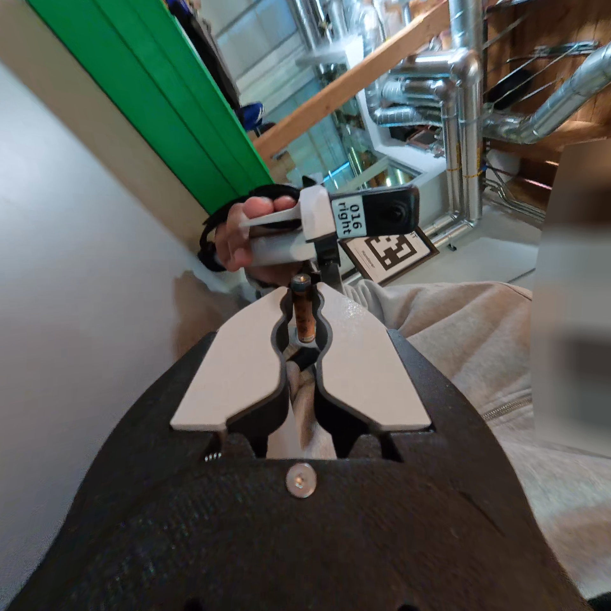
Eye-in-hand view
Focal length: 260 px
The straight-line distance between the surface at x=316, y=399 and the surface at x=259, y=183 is 335 millimetres.
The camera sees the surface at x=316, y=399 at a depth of 77 millimetres.
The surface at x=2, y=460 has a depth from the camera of 74 millimetres.
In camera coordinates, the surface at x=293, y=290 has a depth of 132 millimetres.
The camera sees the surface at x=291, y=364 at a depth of 484 millimetres.
